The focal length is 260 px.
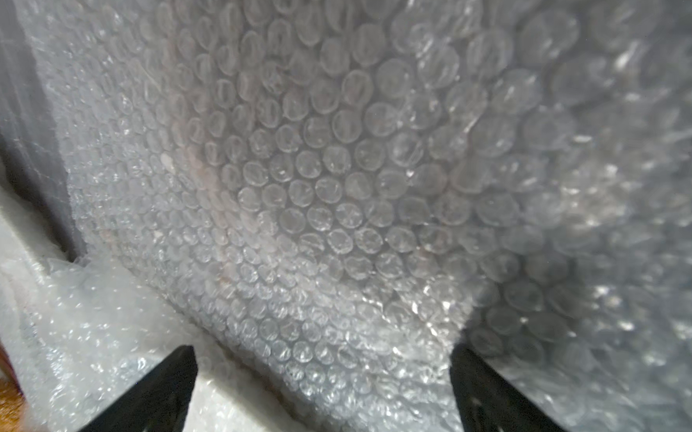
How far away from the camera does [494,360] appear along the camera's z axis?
3.69 inches

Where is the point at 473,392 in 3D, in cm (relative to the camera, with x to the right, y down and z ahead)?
(3.9, 5.1, 8.5)

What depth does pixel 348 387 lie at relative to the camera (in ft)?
0.422

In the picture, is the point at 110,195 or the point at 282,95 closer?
the point at 282,95

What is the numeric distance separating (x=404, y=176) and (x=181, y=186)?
104mm

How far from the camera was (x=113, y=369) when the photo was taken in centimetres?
16.1

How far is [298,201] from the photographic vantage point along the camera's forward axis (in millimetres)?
100

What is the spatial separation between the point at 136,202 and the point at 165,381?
106 millimetres

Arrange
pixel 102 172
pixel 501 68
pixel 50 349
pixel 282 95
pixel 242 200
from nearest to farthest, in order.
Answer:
1. pixel 501 68
2. pixel 282 95
3. pixel 242 200
4. pixel 102 172
5. pixel 50 349

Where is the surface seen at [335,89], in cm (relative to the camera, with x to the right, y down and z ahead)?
(-0.4, -3.6, 7.9)

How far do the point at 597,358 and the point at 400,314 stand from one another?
5.6cm

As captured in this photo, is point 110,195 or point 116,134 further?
point 110,195

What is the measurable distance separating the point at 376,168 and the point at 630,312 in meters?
0.076

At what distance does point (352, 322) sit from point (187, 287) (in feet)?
0.341

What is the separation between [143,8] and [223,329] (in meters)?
0.149

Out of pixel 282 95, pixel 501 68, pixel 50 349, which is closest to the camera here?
pixel 501 68

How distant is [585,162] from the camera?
0.065 m

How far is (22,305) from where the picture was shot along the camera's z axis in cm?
20.4

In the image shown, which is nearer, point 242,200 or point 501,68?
point 501,68

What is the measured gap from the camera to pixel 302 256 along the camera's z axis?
109mm

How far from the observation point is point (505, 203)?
0.075 m

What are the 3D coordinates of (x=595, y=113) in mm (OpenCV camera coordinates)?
(55, -21, 61)

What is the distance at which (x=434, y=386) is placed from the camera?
0.108 m
